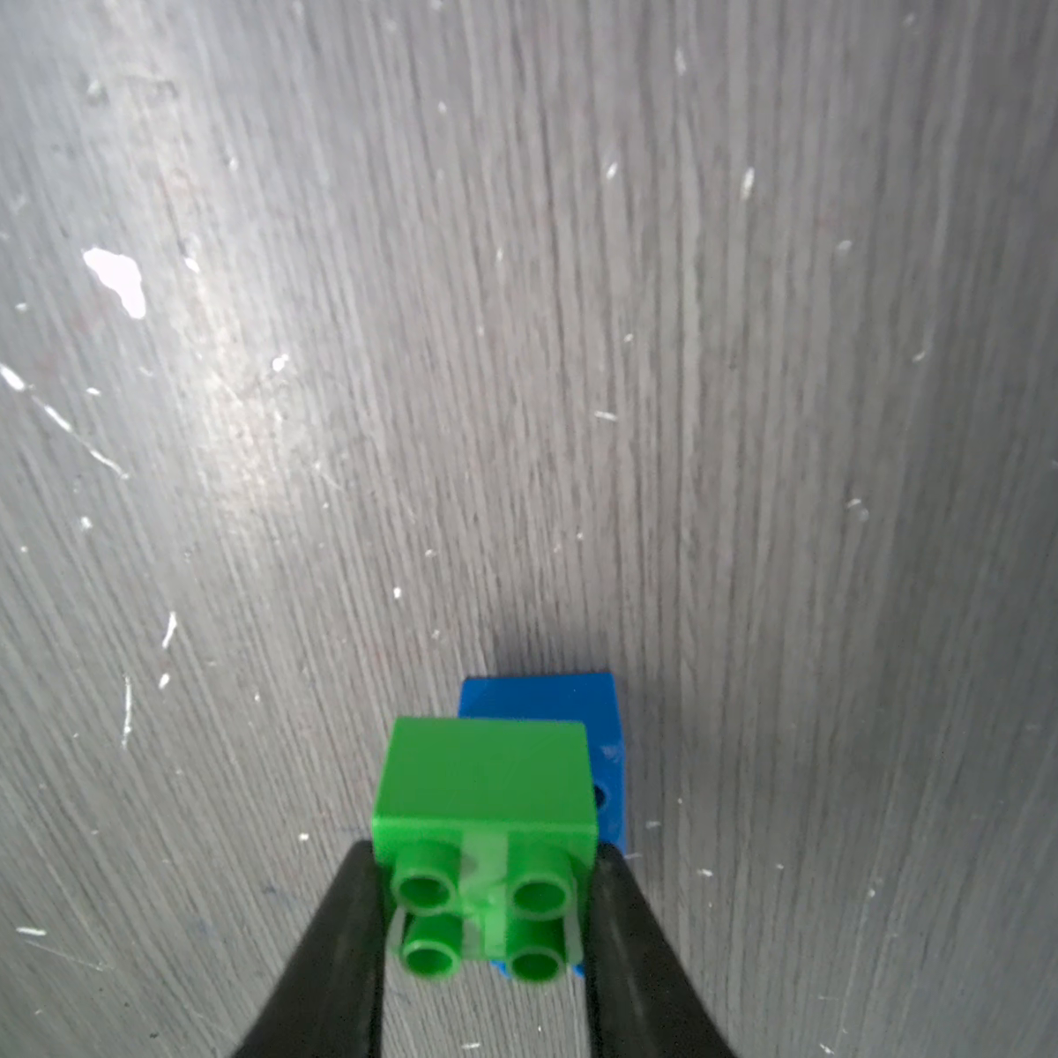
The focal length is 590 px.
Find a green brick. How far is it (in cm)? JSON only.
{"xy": [487, 791], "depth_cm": 8.6}
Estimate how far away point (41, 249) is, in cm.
9.6
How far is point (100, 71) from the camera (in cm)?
8.6
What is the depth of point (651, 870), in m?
0.15
